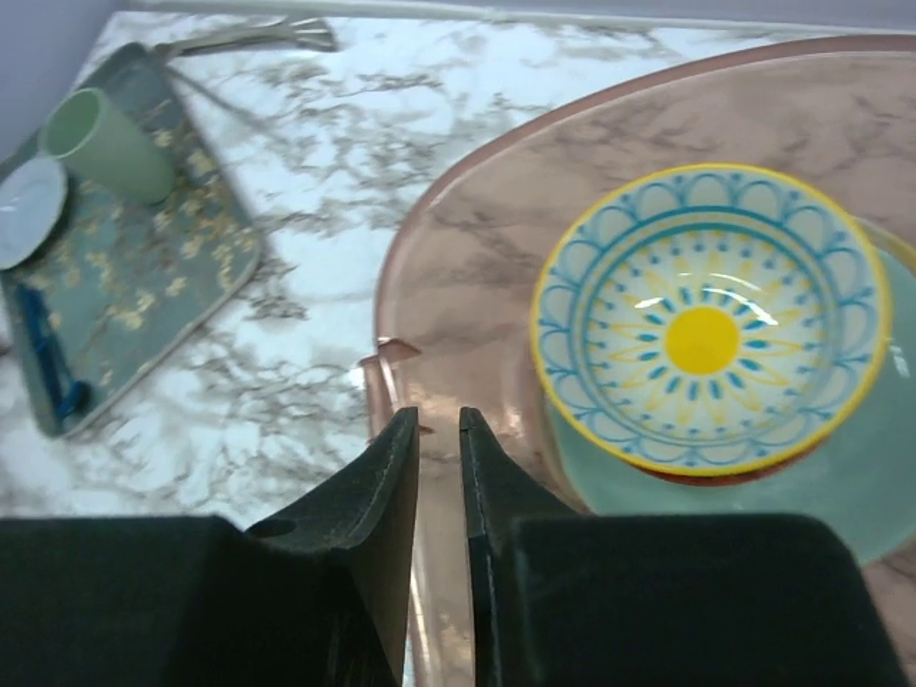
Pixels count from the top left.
Measured sideways from the fingers, the position of the blue-yellow patterned bowl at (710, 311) is 0.11 m to the right.
Measured left/right from the fingertips, the mint green plate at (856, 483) sits 0.19 m to the right.
